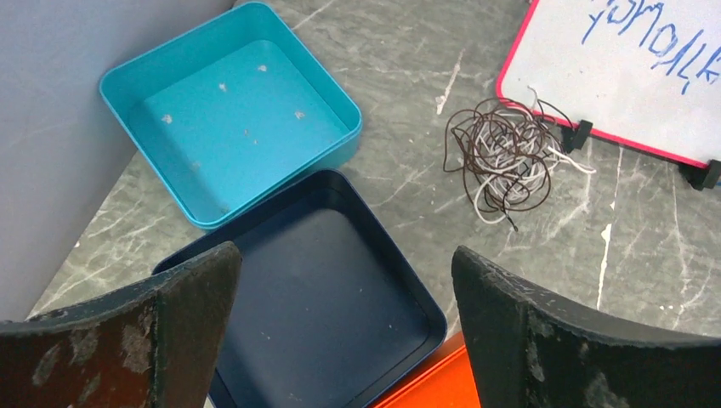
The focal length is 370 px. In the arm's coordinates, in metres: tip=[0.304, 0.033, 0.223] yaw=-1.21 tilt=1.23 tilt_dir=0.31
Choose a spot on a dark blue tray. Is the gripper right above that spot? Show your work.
Dark blue tray: pixel (323, 280)
Spot straight below the gripper: (323, 298)
Gap right in the image: about -0.001 m
Gap up in the image: about 0.017 m
Image right, in the arm's axes = (cos(yaw), sin(yaw)) = (cos(-1.21), sin(-1.21)) = (0.353, -0.936)
Image up, in the arm's axes = (-sin(yaw), cos(yaw)) = (0.936, 0.353)
Move = gap right * image right + gap up * image up = -0.001 * (0.353, -0.936) + 0.017 * (0.936, 0.353) = (0.016, 0.007) m
New position = tip + move = (0.304, 0.033) + (0.016, 0.007) = (0.320, 0.040) m
Length of the move = sqrt(0.016^2 + 0.007^2) = 0.017 m
Lined up (within 0.02 m)? 0.017 < 0.02, so yes
